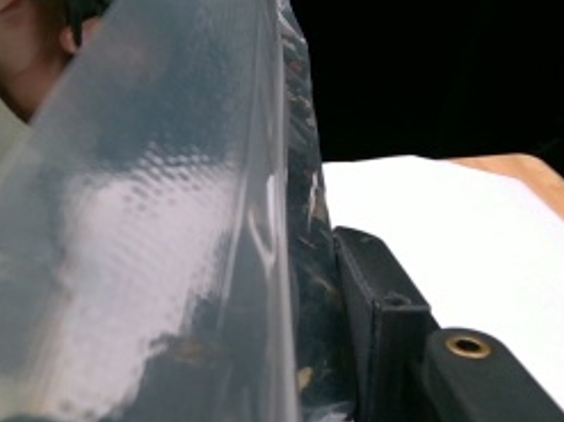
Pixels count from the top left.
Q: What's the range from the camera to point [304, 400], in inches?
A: 3.2in or so.
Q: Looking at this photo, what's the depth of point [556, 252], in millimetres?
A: Roughly 498mm.
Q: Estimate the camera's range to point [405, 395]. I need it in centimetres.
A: Maybe 7.9cm.
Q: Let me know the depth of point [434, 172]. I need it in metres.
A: Around 0.602m.
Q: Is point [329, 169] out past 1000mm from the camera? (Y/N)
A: N.
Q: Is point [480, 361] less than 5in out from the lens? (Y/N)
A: Y.
